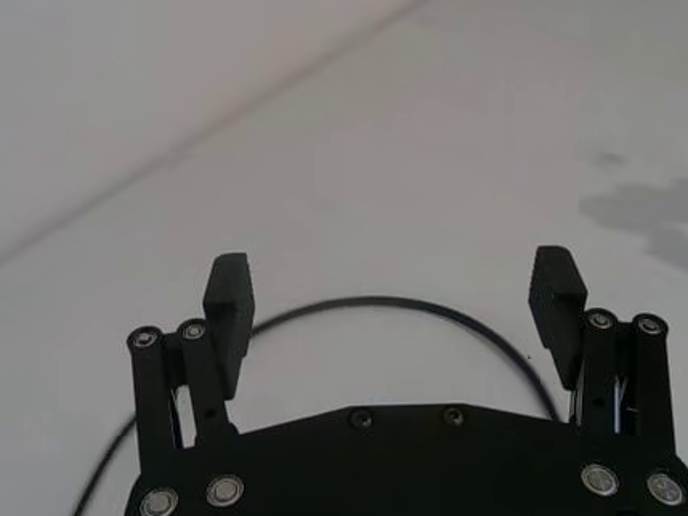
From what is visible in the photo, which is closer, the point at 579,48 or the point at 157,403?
the point at 157,403

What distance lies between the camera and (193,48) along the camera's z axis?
52.8 centimetres

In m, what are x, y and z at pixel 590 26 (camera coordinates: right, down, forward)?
(0.215, -0.202, 0.533)

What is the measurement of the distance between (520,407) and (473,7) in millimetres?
473

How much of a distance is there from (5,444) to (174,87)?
30.8cm

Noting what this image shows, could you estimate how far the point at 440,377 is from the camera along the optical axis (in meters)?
0.305

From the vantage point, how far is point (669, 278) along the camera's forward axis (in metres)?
0.312

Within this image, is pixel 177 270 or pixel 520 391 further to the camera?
pixel 177 270

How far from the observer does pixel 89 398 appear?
14.16 inches

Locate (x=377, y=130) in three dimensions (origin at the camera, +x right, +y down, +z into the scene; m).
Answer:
(0.027, -0.100, 0.493)

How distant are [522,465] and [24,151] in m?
0.478

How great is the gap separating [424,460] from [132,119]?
479mm

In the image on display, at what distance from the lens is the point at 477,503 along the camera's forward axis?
98mm

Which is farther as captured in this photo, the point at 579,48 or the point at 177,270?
the point at 579,48

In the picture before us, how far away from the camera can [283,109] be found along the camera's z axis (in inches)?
22.23

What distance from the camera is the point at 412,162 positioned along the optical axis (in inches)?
17.63

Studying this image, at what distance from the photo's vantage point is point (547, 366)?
0.963 ft

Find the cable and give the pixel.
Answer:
(374, 303)
